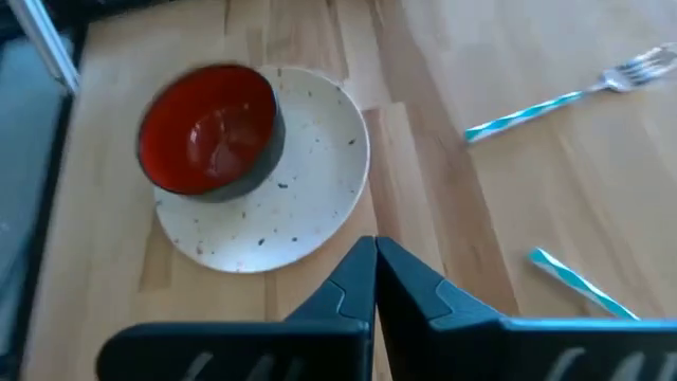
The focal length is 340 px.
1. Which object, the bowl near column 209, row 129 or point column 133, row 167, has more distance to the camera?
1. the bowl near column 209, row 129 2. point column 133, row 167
2
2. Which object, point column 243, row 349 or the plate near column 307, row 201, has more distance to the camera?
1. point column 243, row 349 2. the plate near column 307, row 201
2
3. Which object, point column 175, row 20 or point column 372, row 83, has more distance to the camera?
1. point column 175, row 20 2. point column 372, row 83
1
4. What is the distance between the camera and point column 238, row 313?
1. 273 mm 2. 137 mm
1
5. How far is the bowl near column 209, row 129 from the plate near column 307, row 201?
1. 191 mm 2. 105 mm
2
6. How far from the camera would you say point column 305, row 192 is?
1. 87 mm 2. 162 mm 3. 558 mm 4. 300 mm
4
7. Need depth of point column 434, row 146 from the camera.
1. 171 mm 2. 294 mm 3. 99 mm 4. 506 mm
2
